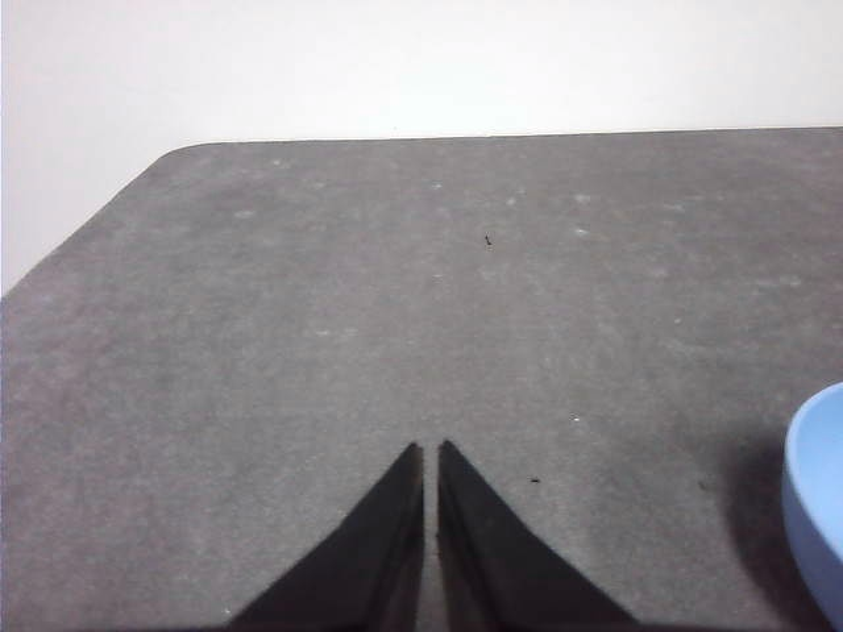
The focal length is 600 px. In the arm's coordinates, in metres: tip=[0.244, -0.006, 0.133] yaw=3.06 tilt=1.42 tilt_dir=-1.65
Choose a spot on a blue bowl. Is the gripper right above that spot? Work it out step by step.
Blue bowl: at (812, 539)
Spot straight below the gripper: below the image
Gap right in the image ~ 0.116 m
Gap up in the image ~ 0.037 m
Image right, in the arm's axes = (cos(yaw), sin(yaw)) = (cos(3.06), sin(3.06)) = (-0.997, 0.082)
Image up, in the arm's axes = (-sin(yaw), cos(yaw)) = (-0.082, -0.997)
Move = gap right * image right + gap up * image up = 0.116 * (-0.997, 0.082) + 0.037 * (-0.082, -0.997) = (-0.119, -0.027) m
Target = tip + move = (0.244, -0.006) + (-0.119, -0.027) = (0.125, -0.033) m
Distance to move = sqrt((-0.119)**2 + (-0.027)**2) = 0.122 m
Lined up (within 0.02 m)? 0.122 >= 0.02, so no
